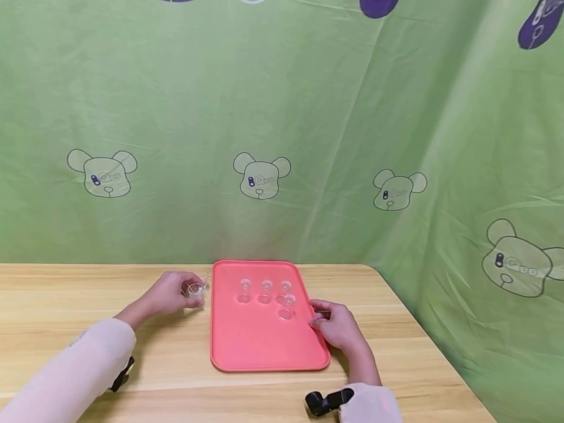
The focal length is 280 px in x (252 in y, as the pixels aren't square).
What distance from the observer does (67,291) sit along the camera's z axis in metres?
0.544

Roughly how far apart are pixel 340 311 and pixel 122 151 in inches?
21.15

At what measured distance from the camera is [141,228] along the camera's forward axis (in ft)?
2.038

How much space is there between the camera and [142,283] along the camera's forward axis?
653 mm

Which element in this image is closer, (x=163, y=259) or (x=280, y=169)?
(x=280, y=169)

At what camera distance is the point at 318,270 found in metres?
0.779

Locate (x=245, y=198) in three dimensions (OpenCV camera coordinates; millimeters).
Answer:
(-82, -31, 634)

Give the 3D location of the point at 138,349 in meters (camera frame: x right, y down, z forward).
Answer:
(-0.256, 0.275, 0.480)

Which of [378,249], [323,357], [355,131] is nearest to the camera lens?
[323,357]

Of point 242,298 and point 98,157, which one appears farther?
point 242,298

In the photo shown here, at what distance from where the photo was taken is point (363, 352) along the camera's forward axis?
1.593 feet

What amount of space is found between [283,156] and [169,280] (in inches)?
14.00

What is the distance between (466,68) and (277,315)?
646mm

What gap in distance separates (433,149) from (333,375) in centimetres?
54.3

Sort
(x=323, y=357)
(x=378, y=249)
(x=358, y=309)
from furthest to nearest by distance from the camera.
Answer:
(x=378, y=249), (x=358, y=309), (x=323, y=357)

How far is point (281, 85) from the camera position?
514 mm

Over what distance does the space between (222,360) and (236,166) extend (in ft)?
1.339

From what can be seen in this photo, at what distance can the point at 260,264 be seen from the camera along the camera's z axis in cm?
74.2

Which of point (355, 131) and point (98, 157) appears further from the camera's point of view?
point (355, 131)

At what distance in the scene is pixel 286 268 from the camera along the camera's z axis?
0.742 m

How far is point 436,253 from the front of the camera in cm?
64.8

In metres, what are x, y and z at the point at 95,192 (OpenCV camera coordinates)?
(-0.379, -0.044, 0.533)

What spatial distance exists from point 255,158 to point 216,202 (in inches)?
5.53
